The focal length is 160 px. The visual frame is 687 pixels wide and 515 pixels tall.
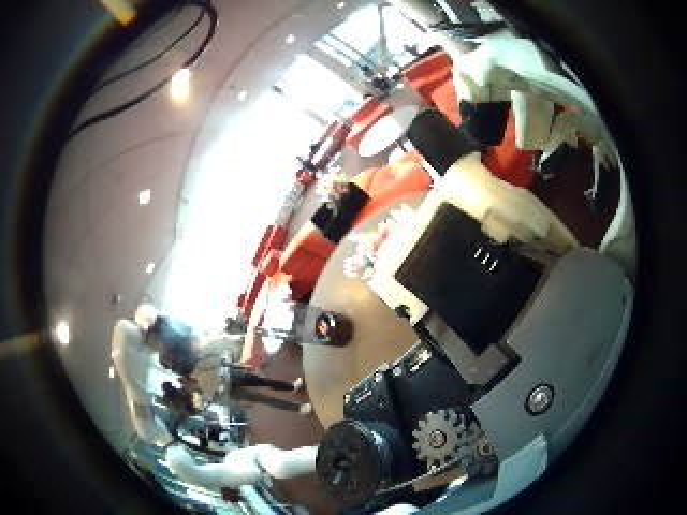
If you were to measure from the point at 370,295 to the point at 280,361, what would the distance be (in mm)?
2681

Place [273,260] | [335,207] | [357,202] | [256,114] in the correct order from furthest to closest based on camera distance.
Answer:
[256,114] > [273,260] > [335,207] > [357,202]

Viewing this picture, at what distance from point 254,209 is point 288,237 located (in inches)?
56.90

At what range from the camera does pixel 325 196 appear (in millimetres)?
1187

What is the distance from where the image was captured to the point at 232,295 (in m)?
4.489

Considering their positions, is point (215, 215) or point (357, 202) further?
point (215, 215)

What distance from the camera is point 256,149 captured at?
4108 millimetres

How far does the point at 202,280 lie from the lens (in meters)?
3.827

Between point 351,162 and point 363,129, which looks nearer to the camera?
point 363,129

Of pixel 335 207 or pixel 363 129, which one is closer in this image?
pixel 335 207

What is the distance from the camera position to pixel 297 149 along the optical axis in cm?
498.1

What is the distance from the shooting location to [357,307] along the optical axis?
0.546 metres

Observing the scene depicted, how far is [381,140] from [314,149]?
176.29 inches

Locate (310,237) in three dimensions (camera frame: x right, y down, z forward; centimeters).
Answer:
(-27.8, -16.6, 161.0)

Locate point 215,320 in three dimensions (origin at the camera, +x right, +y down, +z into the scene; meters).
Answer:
(-3.790, 2.091, 4.040)

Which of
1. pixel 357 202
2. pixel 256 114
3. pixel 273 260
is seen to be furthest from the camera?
pixel 256 114

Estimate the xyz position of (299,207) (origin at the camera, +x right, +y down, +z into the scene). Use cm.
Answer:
(-130.3, -158.2, 530.7)

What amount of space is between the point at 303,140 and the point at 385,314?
6348 mm

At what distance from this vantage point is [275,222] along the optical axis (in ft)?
16.839

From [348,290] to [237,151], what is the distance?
17.518ft

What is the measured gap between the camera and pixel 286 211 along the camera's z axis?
5.329 metres

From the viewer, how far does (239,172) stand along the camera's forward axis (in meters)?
4.003

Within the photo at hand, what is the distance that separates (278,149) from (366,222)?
5.491m
